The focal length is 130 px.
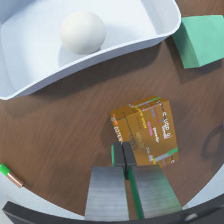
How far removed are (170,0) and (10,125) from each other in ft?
0.757

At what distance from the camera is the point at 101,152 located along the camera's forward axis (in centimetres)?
14.4

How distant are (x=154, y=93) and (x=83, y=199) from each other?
0.608 feet

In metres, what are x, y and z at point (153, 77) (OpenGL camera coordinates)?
(0.044, 0.036, -0.126)

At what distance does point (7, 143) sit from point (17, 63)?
114mm

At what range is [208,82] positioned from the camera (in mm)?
129

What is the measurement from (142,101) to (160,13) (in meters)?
0.102

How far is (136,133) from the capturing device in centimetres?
10.0

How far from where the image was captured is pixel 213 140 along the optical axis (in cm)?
15.1

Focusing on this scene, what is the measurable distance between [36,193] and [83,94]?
0.192 m

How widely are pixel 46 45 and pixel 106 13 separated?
72mm

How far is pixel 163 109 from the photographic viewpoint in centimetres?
9.7

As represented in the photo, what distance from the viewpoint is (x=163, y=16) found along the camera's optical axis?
0.100m

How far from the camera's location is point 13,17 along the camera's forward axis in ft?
0.308

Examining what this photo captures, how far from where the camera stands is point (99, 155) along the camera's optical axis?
0.145m

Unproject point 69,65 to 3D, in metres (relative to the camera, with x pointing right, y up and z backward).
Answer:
(-0.031, 0.034, -0.085)

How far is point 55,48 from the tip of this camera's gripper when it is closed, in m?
0.115

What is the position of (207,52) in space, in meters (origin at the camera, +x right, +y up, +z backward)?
(0.097, 0.060, -0.093)

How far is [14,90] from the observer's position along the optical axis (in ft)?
0.378
